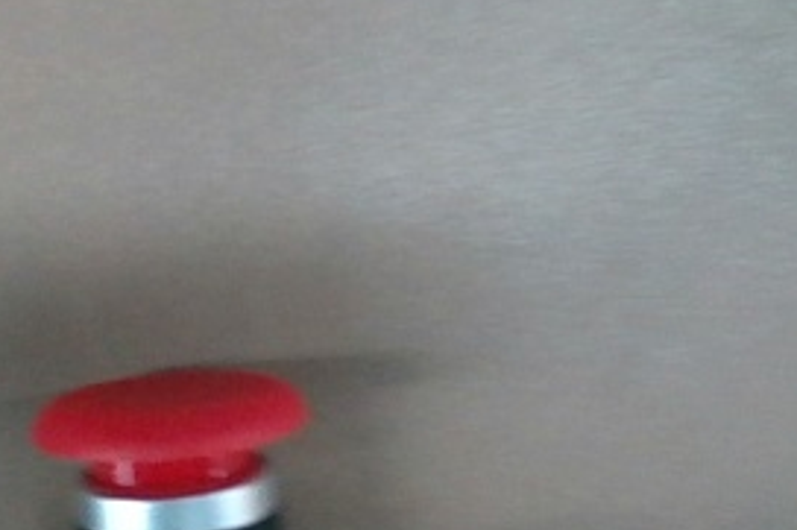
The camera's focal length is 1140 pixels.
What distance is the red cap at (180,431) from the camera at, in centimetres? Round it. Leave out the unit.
16

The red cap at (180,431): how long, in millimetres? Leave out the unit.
37

